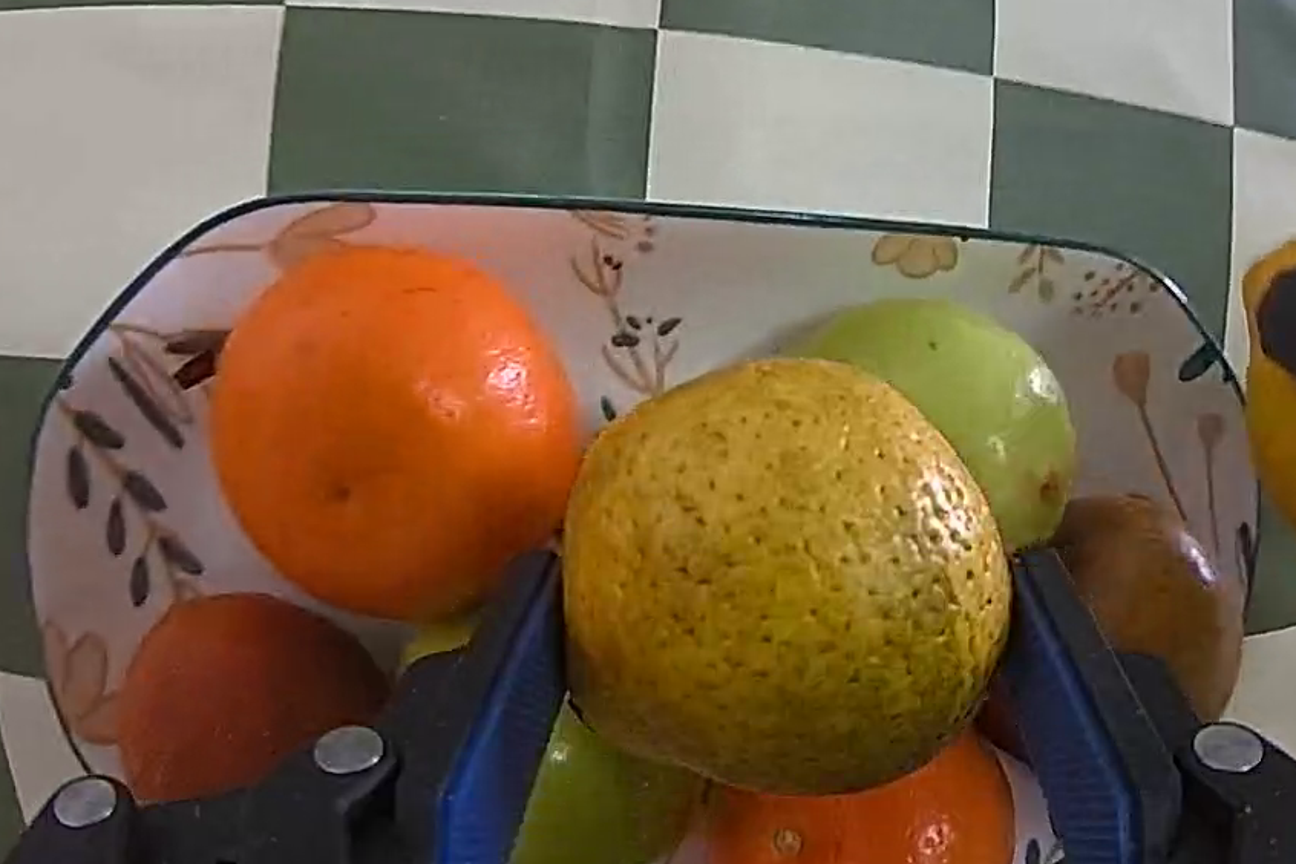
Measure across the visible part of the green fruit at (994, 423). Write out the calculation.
Real span ~ 4.7 cm
Endpoints: (867, 305), (1068, 492)
Span in pixels = sqrt((1068 - 867)**2 + (492 - 305)**2) = 275 px
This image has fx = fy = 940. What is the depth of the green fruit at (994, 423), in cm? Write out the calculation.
Distance from the camera = focal length * real span / span in pixels = 940 * 4.7 / 275 = 16.1 cm
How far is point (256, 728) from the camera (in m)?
0.121
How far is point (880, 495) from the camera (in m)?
0.095
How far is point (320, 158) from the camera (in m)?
0.169
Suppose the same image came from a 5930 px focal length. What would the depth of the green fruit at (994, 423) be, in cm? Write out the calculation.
Distance from the camera = focal length * real span / span in pixels = 5930 * 4.7 / 275 = 101.3 cm
